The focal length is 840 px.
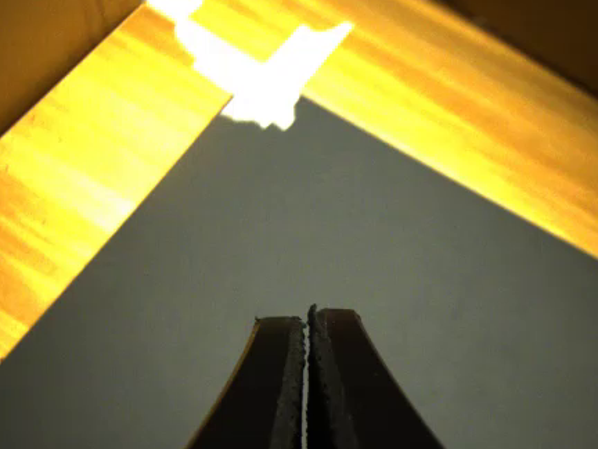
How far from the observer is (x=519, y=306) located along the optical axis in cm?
41.0

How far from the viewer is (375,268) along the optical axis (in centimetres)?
41.5

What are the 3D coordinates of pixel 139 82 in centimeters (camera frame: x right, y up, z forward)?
(-8.1, 7.2, 43.2)

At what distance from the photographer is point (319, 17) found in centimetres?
47.1

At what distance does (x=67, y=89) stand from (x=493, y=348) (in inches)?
9.64

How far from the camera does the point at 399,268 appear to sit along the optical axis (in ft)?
1.354

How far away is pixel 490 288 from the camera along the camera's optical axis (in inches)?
16.22

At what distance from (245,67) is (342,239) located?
107mm

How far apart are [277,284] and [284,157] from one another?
6.9cm

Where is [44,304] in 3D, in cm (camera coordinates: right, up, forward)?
(-11.4, -3.6, 37.9)

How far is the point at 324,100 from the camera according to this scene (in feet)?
1.467

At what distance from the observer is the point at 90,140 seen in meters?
0.412

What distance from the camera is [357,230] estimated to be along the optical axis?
1.385 ft

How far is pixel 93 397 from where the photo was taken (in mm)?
374

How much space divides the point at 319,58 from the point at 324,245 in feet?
0.358

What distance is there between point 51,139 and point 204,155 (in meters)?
0.074

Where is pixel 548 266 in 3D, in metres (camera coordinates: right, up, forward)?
(0.124, -0.021, 0.419)

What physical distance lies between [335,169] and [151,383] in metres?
0.142
